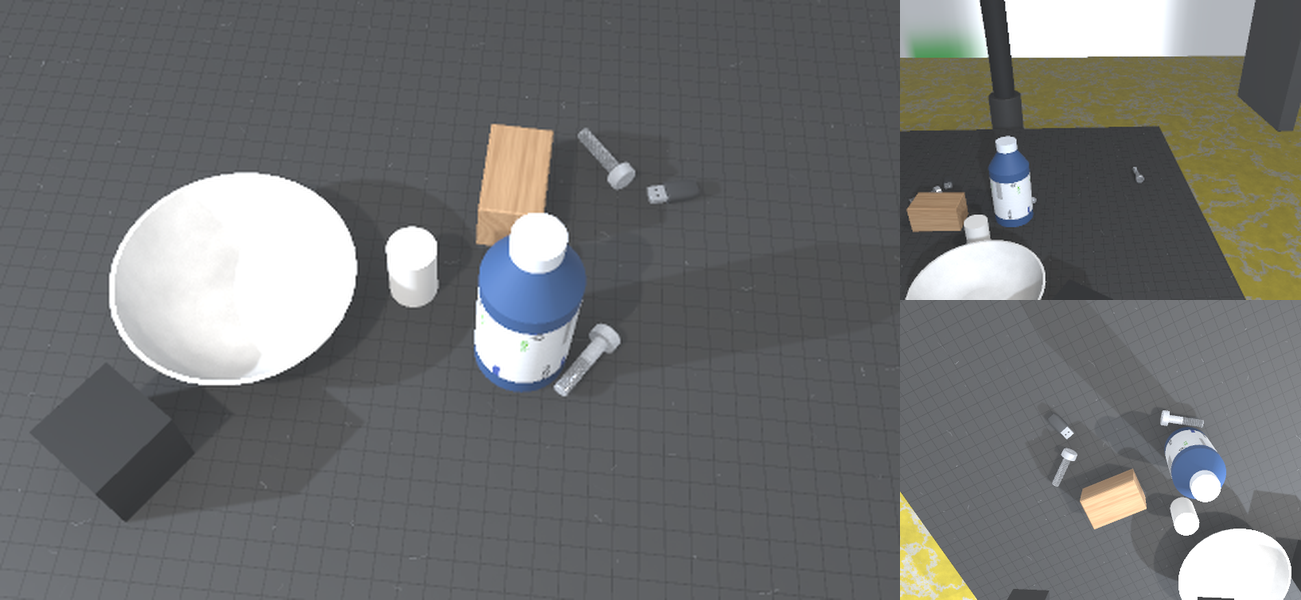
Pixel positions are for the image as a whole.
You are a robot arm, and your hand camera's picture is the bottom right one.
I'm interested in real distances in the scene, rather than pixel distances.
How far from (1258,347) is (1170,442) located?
6.26 inches

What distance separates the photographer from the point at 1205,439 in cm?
50.2

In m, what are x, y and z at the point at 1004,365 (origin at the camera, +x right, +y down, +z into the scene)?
(-0.115, -0.102, 0.534)

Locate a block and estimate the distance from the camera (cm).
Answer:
(1113, 499), 53.2 cm

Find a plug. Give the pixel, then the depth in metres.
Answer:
(1060, 425), 0.542 metres

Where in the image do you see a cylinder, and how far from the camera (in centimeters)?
(1184,516), 52.8 centimeters

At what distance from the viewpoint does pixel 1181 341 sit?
51.3 cm

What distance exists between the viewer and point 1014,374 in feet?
1.759

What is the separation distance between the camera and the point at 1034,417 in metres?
0.551

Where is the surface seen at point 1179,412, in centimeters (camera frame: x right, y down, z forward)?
(10.1, -4.7, 53.9)

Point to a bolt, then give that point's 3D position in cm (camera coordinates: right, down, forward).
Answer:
(1178, 420), at (9.8, -3.7, 52.7)

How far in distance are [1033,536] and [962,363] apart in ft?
0.799

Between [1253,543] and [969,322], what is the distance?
465mm

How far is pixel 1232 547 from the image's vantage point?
0.587m

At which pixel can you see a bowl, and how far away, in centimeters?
(1236, 572), 59.9 centimeters

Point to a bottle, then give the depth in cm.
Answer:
(1194, 464), 44.1 cm

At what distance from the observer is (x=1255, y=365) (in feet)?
1.693

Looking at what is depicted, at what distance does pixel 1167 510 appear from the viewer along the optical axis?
58.0 cm

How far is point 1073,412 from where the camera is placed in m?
0.546
